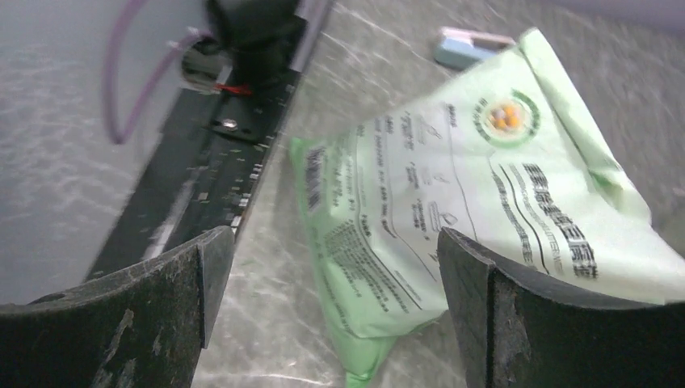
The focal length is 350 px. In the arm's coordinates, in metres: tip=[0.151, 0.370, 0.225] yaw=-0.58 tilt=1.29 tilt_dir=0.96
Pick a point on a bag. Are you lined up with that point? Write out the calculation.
Bag: at (486, 162)
Going straight down, the gripper lands at: (323, 289)
Offset right in the picture ≈ 0.118 m
Offset up in the picture ≈ 0.086 m
Picture right, in the arm's axes = (cos(yaw), sin(yaw)) = (cos(-0.58), sin(-0.58)) = (0.836, -0.548)
Picture up, in the arm's axes = (-sin(yaw), cos(yaw)) = (0.548, 0.836)
Move = offset right · picture right + offset up · picture up = 0.118 · (0.836, -0.548) + 0.086 · (0.548, 0.836) = (0.146, 0.007) m
New position = tip + move = (0.151, 0.370) + (0.146, 0.007) = (0.297, 0.377) m
Length of the move = √(0.146² + 0.007²) = 0.146 m
Lined up (within 0.02 m)? 0.146 ≥ 0.02, so no
